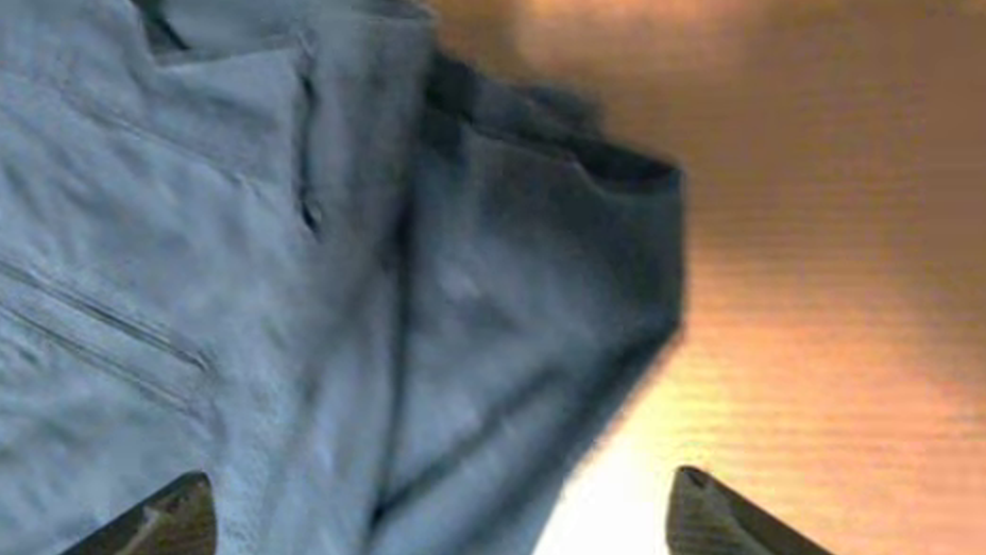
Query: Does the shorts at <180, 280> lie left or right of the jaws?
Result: Left.
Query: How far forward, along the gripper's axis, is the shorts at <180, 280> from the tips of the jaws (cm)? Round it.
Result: 12 cm.
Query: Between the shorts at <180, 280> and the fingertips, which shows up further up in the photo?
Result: The shorts at <180, 280>.
